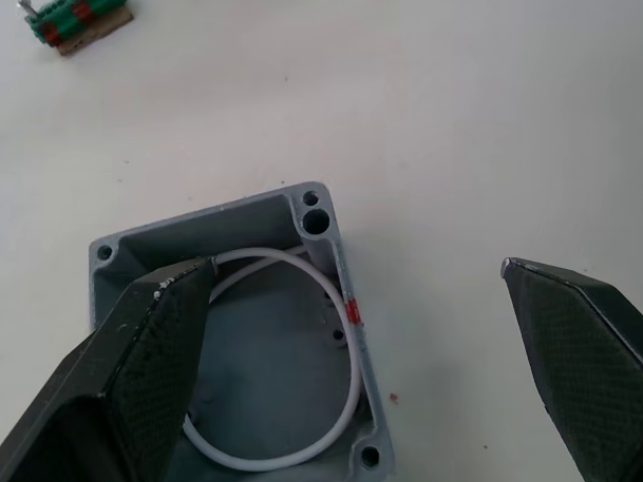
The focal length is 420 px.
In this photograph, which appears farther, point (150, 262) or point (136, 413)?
point (150, 262)

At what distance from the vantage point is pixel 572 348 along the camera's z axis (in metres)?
0.074

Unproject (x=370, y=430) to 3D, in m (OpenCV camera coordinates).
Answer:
(0.013, 0.050, 0.109)

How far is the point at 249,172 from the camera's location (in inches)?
7.19

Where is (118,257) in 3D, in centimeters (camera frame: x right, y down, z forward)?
(-6.5, 0.5, 13.2)

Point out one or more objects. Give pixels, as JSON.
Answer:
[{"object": "white ring", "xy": [344, 388]}]

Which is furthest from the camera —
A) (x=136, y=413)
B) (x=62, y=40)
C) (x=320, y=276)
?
(x=62, y=40)

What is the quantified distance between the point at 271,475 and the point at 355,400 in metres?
0.034

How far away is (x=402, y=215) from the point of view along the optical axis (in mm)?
166

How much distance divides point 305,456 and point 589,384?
8.4 centimetres

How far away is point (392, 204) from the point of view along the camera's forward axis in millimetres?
169

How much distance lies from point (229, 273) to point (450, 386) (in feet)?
0.280

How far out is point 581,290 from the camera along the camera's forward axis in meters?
0.073

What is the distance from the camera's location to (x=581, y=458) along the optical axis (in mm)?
73

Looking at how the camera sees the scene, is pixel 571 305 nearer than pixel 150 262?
Yes

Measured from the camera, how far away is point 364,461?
0.105m

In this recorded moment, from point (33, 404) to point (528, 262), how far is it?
0.098 metres

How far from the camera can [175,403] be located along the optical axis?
0.237 feet
